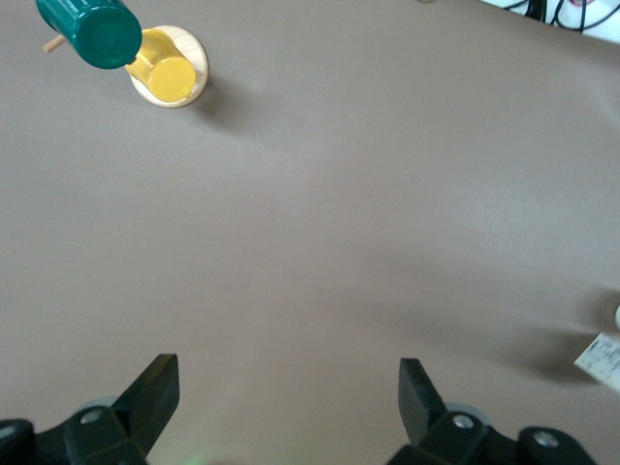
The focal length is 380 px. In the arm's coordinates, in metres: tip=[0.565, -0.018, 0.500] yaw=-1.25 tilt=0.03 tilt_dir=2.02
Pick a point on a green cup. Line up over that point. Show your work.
Green cup: at (92, 32)
Spot straight below the gripper: (316, 245)
Gap right in the picture ≈ -0.209 m
Gap up in the picture ≈ 0.249 m
Picture right, in the arm's axes = (cos(yaw), sin(yaw)) = (cos(-1.25), sin(-1.25)) = (0.315, -0.949)
Picture up, in the arm's axes = (-sin(yaw), cos(yaw)) = (0.949, 0.315)
Move = gap right × picture right + gap up × picture up = -0.209 × (0.315, -0.949) + 0.249 × (0.949, 0.315) = (0.170, 0.277) m
New position = tip + move = (0.565, -0.018) + (0.170, 0.277) = (0.735, 0.259) m
Length of the move = √(0.170² + 0.277²) = 0.325 m
Lined up to begin with (within 0.02 m)? 0.325 ≥ 0.02, so no
